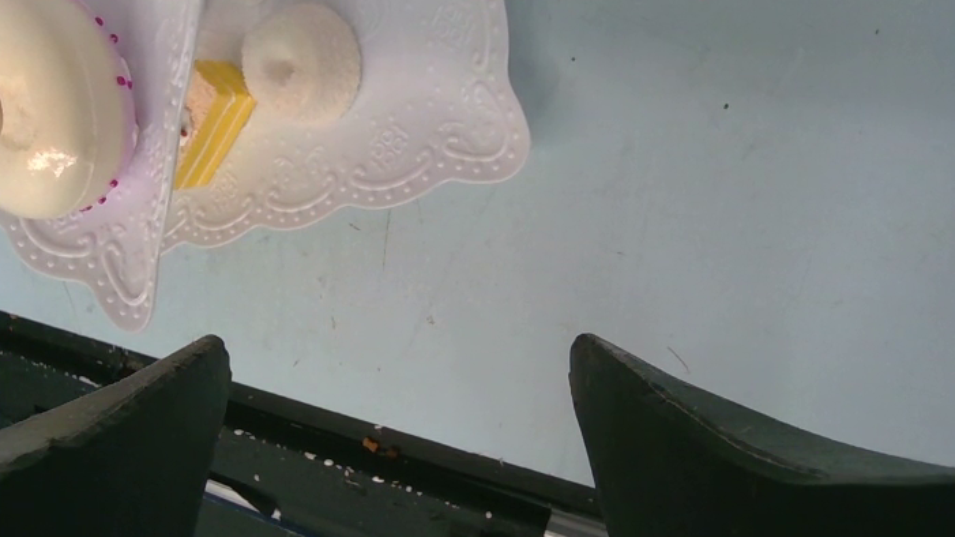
Operator: How far forward until the jaws are level with the donut at (26,82)?
Robot: 4.8 cm along the approach axis.
Operator: Would the hand remain short of the yellow cake at (218,102) following a 10 cm forward move along its axis? Answer yes or no.
Robot: yes
Operator: Is the gripper currently to the right of the donut at (26,82), so that it must move left? Answer yes or no.
Robot: yes
